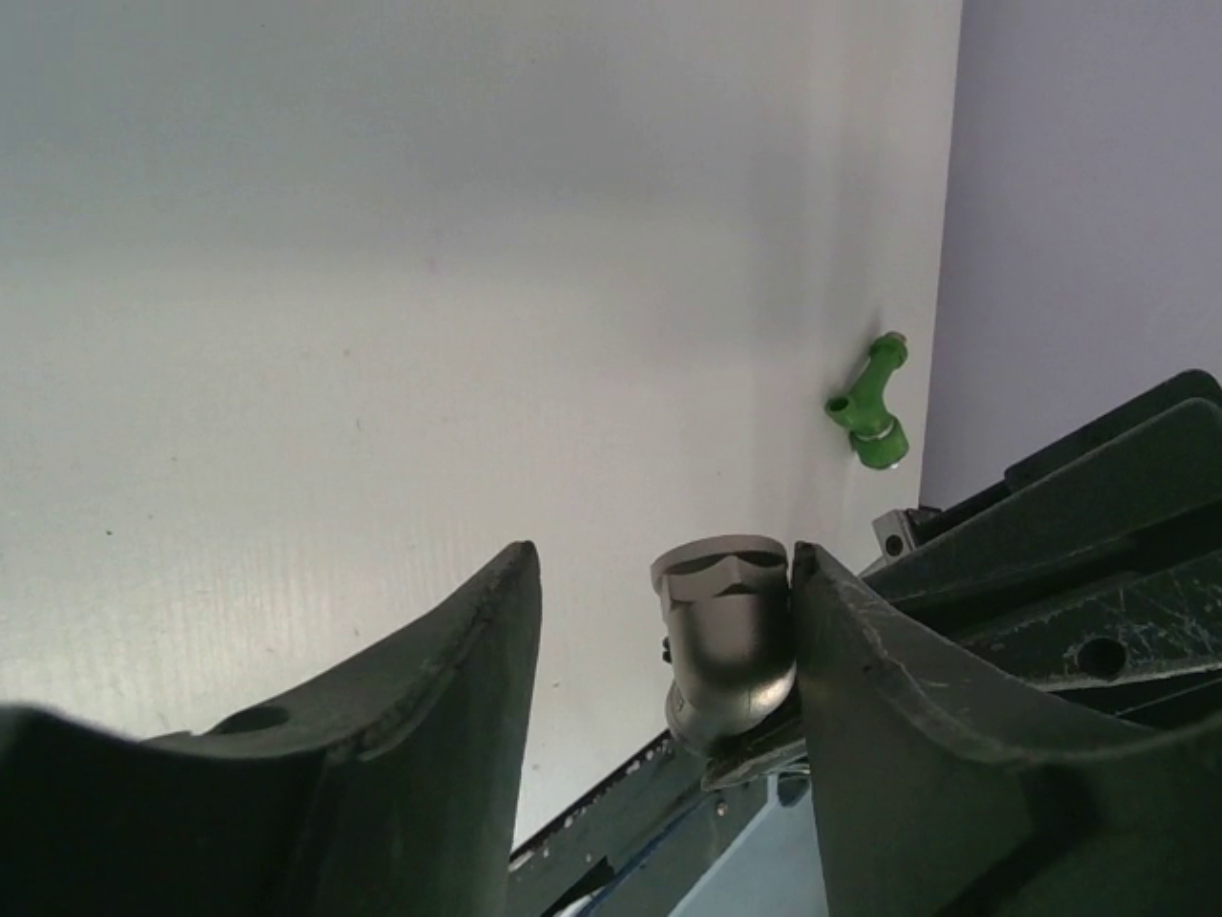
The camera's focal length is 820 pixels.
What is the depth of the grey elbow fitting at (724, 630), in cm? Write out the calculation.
Physical size ≈ 3.5 cm
Edges: (715, 537), (736, 734)
Size in the image = √((736 − 715)² + (734 − 537)²) = 198 px
Distance from the camera = focal length × physical size ÷ size in the image = 820 × 3.5 ÷ 198 = 14.5 cm
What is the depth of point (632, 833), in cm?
44.8
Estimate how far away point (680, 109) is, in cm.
38.5
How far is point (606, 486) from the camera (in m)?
0.383
